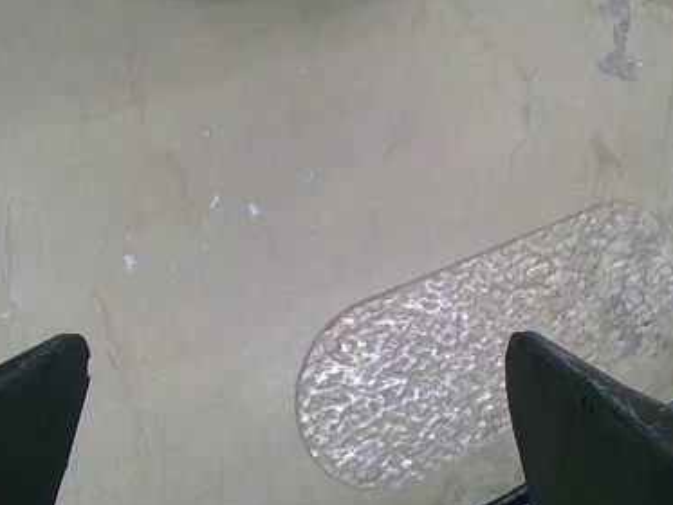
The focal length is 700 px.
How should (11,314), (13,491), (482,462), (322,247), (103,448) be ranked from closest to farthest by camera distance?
(13,491)
(11,314)
(103,448)
(322,247)
(482,462)

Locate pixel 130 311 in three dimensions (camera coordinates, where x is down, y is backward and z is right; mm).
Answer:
(30, -368, -108)

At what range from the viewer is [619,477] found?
0.092 m

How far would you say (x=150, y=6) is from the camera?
0.356 m

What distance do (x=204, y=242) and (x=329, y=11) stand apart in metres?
0.147

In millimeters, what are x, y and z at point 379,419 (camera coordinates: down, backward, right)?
(100, -426, 26)

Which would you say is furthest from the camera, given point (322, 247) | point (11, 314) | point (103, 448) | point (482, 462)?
point (482, 462)

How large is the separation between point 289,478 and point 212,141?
0.648 feet

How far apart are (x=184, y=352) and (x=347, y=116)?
0.160 m

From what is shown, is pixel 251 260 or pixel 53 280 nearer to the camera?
pixel 53 280

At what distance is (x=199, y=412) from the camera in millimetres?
386

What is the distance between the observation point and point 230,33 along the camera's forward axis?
0.372 meters

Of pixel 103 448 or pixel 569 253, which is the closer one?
pixel 103 448

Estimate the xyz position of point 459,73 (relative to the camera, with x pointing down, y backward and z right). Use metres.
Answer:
(-0.110, -0.425, 0.075)

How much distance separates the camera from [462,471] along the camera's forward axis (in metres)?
0.452

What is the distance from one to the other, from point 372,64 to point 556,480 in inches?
12.73

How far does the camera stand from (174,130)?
1.203ft

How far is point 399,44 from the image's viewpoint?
0.409 meters

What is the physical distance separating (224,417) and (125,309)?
8.2 cm

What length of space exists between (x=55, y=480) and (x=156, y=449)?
260 millimetres

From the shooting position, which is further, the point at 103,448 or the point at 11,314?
the point at 103,448

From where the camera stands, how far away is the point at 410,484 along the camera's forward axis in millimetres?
439

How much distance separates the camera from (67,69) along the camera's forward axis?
1.131 ft
